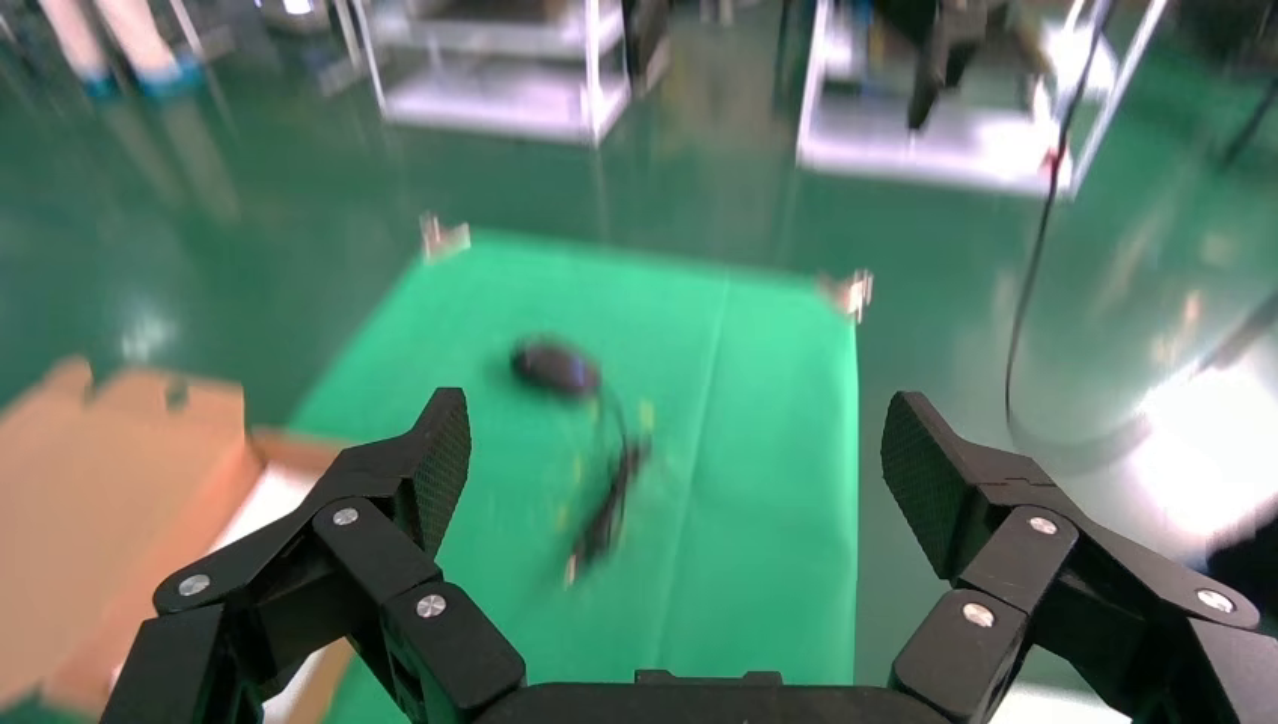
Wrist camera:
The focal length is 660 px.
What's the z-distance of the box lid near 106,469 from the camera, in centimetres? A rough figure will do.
61 cm
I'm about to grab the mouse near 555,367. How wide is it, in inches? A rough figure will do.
2 in
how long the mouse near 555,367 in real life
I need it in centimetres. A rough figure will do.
10 cm
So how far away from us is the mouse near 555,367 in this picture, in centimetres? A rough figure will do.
69 cm
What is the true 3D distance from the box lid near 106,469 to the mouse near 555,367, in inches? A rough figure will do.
17 in
